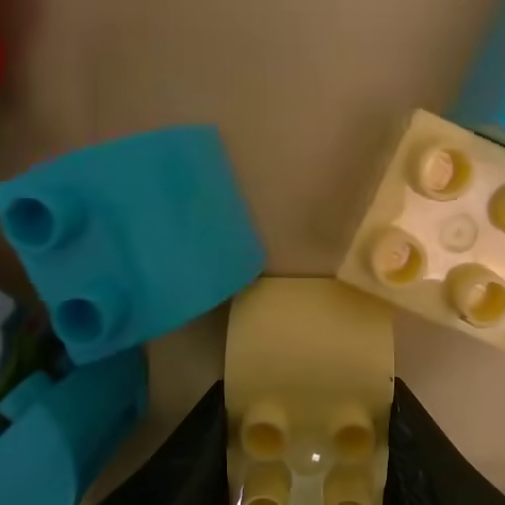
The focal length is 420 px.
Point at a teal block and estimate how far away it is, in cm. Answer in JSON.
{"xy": [129, 230], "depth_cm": 6.4}
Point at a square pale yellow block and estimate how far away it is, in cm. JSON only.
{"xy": [476, 239], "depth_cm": 7.1}
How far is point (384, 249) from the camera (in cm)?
7.3
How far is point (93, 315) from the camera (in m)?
0.067
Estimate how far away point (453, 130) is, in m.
0.069
